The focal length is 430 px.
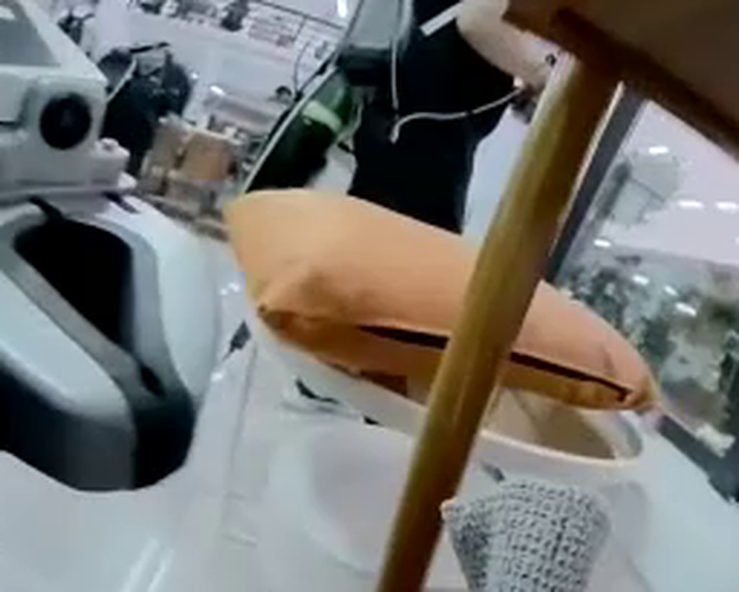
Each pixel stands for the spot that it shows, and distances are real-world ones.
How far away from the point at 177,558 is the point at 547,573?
0.807 meters

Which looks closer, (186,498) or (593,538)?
(593,538)

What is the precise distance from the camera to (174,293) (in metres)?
0.119

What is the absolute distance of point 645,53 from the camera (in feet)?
0.325

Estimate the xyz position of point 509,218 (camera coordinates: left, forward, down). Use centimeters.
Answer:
(-3.8, 12.5, -2.3)

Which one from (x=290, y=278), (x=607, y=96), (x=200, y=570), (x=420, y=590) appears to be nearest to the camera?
(x=607, y=96)

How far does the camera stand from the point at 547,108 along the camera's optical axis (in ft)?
0.403

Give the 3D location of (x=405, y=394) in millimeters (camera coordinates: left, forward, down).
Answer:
(-30, 383, 84)

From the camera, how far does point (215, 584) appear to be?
63.6cm

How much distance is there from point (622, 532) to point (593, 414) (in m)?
0.190

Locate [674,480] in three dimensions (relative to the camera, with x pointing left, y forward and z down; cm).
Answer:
(-51.2, 57.5, 29.1)

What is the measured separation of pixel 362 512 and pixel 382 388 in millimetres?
366

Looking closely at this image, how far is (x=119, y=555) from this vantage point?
2.196 ft

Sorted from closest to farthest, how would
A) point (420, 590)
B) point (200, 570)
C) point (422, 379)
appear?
point (420, 590) < point (422, 379) < point (200, 570)

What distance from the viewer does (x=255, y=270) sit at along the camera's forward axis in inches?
13.70

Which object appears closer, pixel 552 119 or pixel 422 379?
pixel 552 119

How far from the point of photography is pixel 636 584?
16.71 inches

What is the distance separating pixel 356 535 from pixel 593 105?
615 mm

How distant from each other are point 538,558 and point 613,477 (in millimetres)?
393

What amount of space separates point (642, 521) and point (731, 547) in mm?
147

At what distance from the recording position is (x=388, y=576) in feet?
0.457

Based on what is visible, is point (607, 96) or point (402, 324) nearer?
point (607, 96)

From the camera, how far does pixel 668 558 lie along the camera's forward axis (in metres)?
0.391
